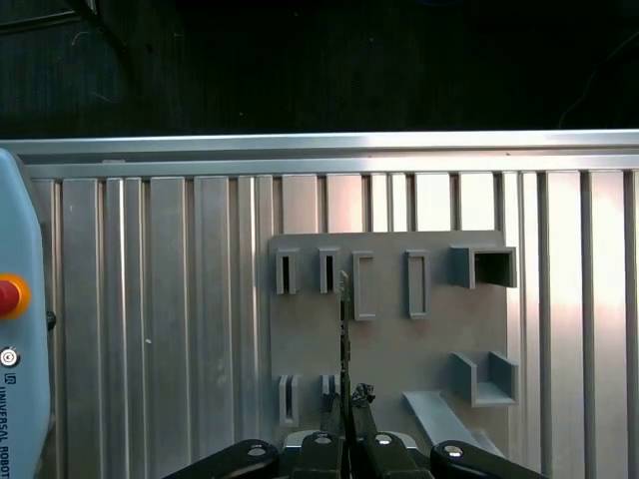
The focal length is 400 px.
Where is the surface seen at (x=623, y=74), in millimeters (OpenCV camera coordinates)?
(887, -495, 1137)

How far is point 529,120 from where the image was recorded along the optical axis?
3.734 ft

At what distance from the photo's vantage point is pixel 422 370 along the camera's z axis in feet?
1.143

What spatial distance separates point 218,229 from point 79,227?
125 millimetres

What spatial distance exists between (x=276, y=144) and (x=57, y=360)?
0.911ft

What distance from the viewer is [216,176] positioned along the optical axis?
356 mm

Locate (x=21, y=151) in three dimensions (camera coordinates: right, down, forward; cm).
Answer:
(-26.4, -8.3, 34.8)

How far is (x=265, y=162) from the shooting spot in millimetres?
354

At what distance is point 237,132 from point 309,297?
90.9cm

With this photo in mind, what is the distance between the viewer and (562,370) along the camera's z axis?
35.2 cm

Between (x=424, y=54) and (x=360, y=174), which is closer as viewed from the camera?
(x=360, y=174)

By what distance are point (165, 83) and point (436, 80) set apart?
2.598ft

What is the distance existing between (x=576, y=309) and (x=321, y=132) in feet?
2.979

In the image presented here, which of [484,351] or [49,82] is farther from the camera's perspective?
[49,82]

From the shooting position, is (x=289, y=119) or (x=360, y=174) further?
(x=289, y=119)

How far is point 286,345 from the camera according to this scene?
1.142 feet

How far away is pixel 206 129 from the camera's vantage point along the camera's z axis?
1147 millimetres

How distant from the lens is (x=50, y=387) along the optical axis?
351mm

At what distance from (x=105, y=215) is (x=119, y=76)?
3.300ft

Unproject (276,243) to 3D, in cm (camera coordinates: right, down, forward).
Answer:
(-3.7, -0.1, 34.9)

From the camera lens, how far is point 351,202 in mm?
354
